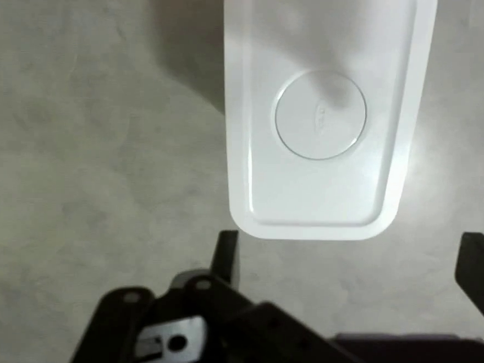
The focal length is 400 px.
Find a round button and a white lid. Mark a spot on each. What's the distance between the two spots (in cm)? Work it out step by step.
Round button: at (321, 108), depth ~ 22.2 cm
White lid: at (326, 59), depth ~ 21.2 cm
Difference across the image ~ 2.3 cm
Depth difference = 22.2 - 21.2 = 1.0 cm
Total distance = sqrt(difference across the image**2 + depth difference**2) = sqrt(2.3**2 + 1.0**2) = 2.5 cm
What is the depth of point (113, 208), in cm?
43.9
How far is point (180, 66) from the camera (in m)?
0.37
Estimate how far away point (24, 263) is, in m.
0.47
